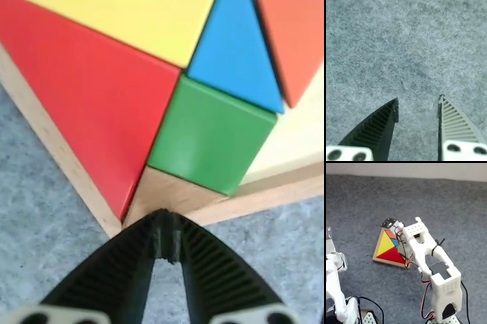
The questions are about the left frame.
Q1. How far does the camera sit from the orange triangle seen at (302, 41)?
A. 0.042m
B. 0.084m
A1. B.

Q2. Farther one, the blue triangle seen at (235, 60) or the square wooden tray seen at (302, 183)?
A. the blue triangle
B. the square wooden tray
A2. B.

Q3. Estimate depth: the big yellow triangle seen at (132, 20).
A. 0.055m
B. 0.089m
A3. B.

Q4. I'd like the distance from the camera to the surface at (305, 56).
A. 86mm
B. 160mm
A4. A.

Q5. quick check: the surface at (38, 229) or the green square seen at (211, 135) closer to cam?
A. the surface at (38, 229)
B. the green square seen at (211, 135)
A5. B.

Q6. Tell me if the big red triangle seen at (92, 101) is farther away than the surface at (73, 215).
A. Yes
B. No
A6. B.

